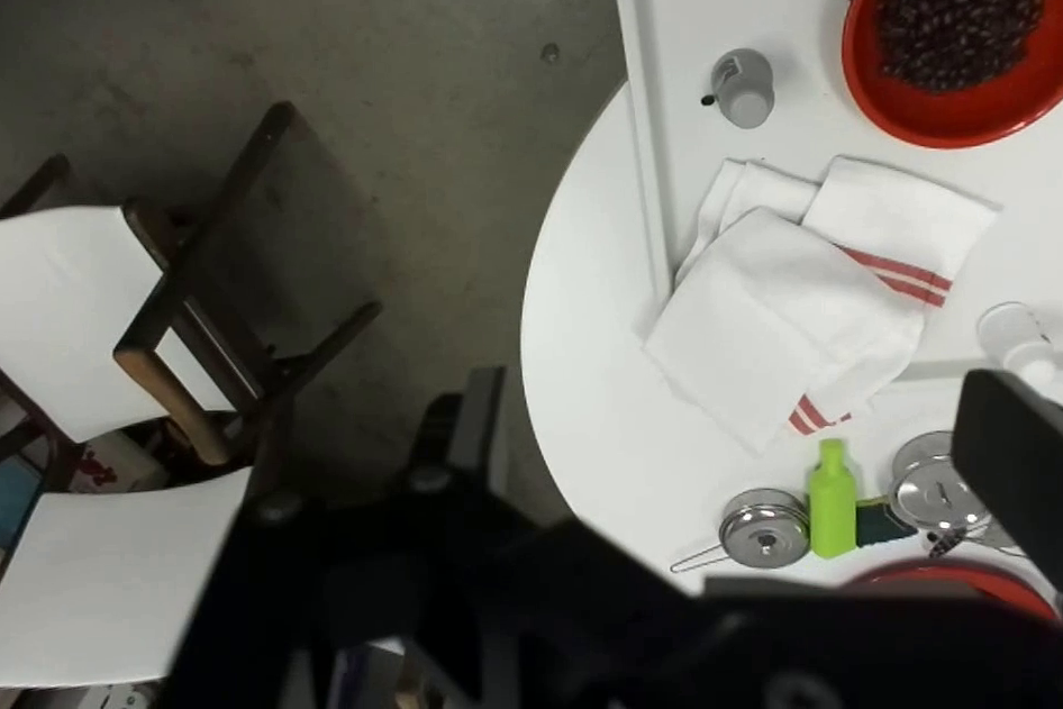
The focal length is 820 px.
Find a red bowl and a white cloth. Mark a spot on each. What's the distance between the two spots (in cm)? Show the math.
Red bowl: at (969, 117), depth ≈ 58.8 cm
White cloth: at (819, 269), depth ≈ 64.3 cm
Difference across the image ≈ 13.9 cm
Depth difference = 64.3 - 58.8 = 5.5 cm
Distance = √(difference across the image² + depth difference²) = √(13.9² + 5.5²) = 14.9 cm
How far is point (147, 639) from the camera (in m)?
1.15
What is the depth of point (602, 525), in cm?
92.8
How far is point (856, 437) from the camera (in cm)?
80.7
